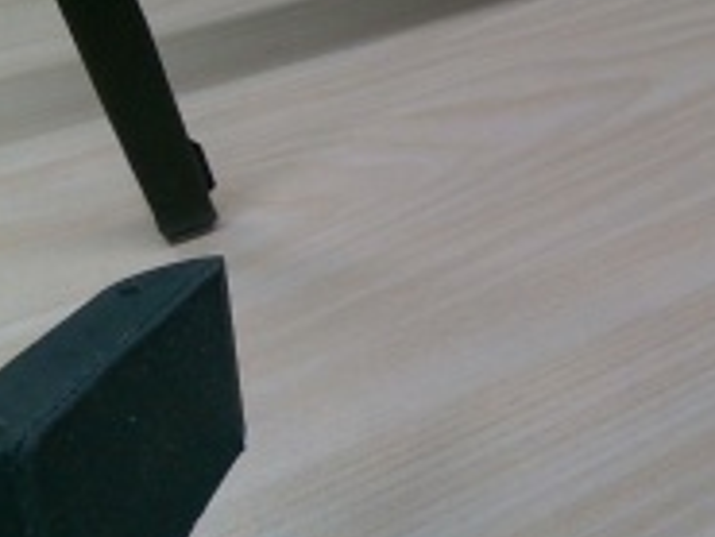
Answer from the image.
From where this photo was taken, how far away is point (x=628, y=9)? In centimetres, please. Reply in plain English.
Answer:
From the viewpoint of this photo, point (x=628, y=9) is 29.9 centimetres away.
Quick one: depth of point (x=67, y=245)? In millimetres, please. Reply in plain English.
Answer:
Point (x=67, y=245) sits 235 millimetres from the camera.
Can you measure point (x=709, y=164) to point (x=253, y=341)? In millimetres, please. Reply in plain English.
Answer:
The estimated distance from point (x=253, y=341) to point (x=709, y=164) is 130 millimetres.
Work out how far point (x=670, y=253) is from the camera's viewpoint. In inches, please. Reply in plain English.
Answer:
From where the picture was taken, point (x=670, y=253) is about 7.7 inches away.
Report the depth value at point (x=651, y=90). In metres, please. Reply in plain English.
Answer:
Looking through the camera, point (x=651, y=90) is about 0.253 metres away.
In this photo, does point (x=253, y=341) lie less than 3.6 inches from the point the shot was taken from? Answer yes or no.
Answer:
No
